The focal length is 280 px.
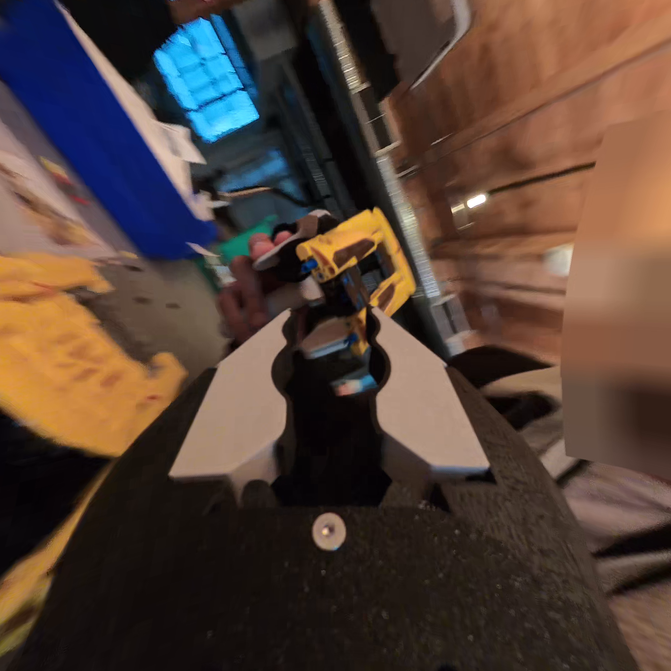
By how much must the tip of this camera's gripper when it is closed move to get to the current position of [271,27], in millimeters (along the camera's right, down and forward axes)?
(-982, -4673, 4135)

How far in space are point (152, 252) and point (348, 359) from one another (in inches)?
38.43

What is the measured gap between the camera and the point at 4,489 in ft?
0.295

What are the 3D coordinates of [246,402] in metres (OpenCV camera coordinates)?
(-0.025, 0.019, 0.080)

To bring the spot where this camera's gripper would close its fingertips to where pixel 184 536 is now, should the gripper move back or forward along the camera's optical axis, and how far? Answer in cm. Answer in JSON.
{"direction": "back", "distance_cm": 10.4}

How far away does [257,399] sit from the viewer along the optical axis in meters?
0.081

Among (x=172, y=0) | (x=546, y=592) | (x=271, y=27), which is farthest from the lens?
(x=271, y=27)

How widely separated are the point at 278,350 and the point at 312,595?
0.070 metres

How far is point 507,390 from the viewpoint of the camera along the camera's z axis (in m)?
0.358

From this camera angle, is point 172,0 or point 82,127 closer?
point 82,127

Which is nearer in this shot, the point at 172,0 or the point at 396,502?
the point at 396,502

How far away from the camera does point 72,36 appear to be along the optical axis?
321 millimetres

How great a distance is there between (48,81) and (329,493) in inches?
23.51

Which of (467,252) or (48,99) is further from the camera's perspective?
(467,252)

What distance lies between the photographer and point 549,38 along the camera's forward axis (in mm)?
2023

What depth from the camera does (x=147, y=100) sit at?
3.992m

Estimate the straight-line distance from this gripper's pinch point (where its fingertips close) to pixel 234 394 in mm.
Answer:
82

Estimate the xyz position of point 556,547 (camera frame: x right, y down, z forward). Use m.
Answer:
(0.040, 0.039, 0.051)

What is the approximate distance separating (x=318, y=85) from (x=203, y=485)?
6168mm

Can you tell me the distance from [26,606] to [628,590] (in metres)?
0.338

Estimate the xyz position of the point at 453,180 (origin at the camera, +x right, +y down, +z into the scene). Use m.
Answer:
(1.483, -1.942, 3.528)

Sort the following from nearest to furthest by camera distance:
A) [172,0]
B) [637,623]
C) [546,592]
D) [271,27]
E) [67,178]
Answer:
[546,592] < [637,623] < [67,178] < [172,0] < [271,27]

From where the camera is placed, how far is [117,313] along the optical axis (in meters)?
0.198

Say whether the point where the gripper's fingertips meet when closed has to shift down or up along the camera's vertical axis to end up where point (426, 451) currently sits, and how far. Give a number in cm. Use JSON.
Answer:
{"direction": "down", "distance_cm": 4.2}

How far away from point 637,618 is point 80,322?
373mm

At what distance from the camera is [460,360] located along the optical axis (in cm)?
43.9

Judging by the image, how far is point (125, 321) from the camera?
0.661 ft
